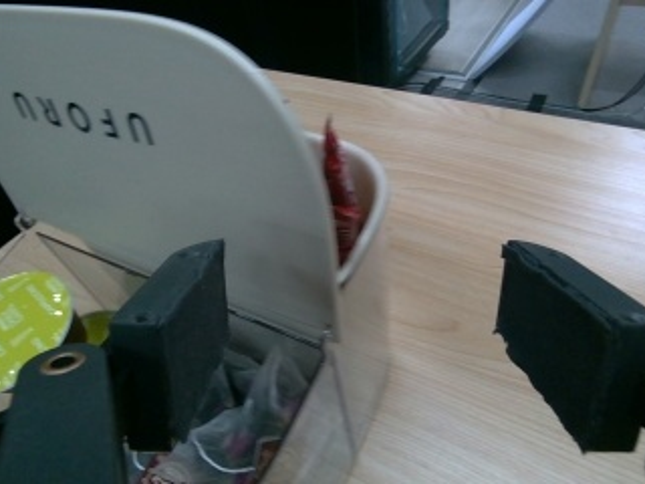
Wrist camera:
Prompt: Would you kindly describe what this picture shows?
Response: A storage box with its pale lid raised sits on a light wooden table, holding mesh bags and a yellow-green capsule, with dark gripper fingers in the foreground.

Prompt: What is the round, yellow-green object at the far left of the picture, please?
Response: A small pod or capsule with a patterned lid

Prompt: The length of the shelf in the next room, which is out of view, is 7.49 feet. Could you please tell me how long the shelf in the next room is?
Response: The shelf in the next room is 7.49 feet long.

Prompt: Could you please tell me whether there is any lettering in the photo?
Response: Yes, there is some lettering in the photo.

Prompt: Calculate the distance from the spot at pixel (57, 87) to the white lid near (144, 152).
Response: 3.4 centimetres

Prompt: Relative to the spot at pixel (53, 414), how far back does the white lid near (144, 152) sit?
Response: 7.4 centimetres

